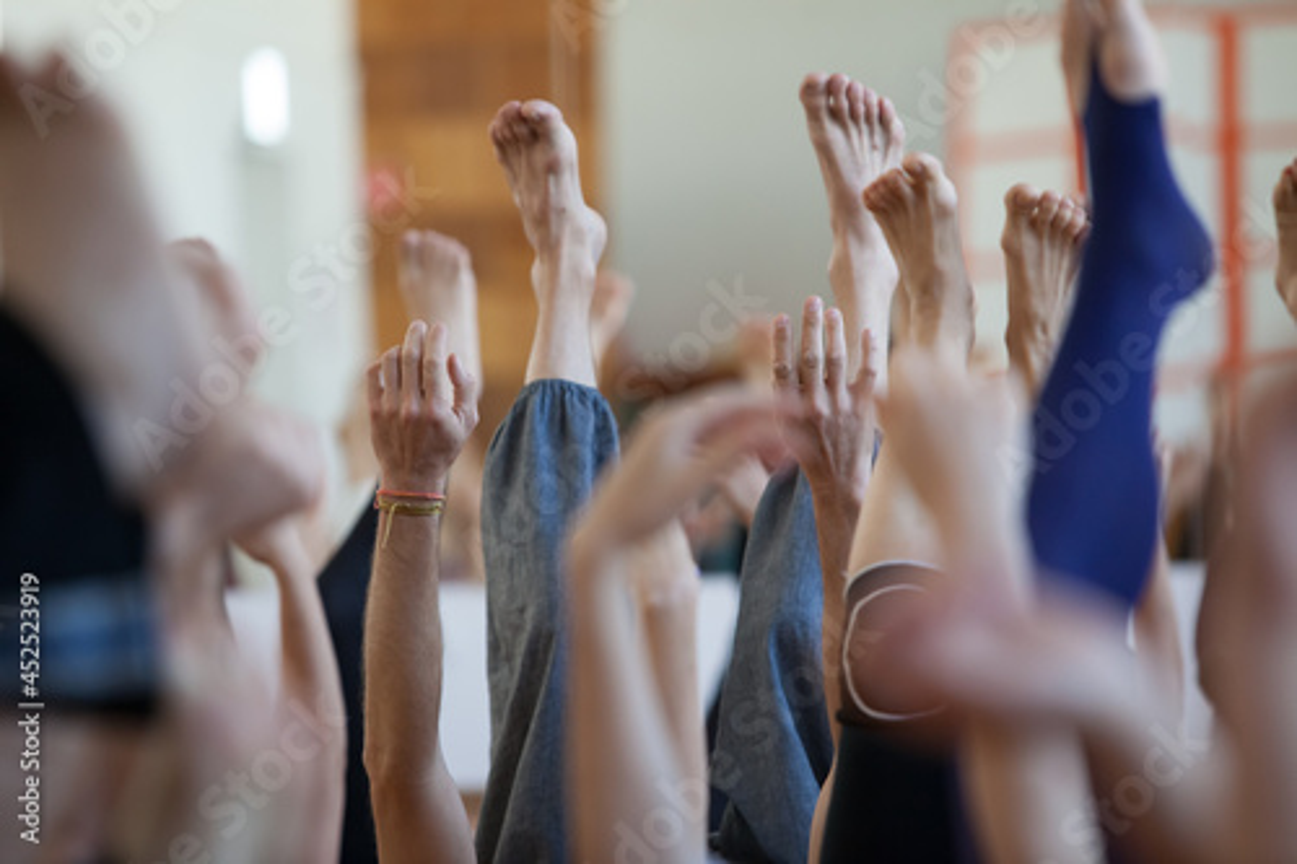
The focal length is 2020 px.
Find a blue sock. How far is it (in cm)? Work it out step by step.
Location: (1111, 356)
Opposite edges: (1090, 585), (1142, 102)
Size in pixels = √((1142 - 1090)² + (585 - 102)²) = 486 px
Real size ≈ 42.0 cm
Depth = focal length · real size / size in pixels = 2020 · 42.0 / 486 = 174.6 cm
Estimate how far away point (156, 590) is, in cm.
162.5
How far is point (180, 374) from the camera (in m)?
1.620
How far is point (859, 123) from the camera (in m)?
2.255
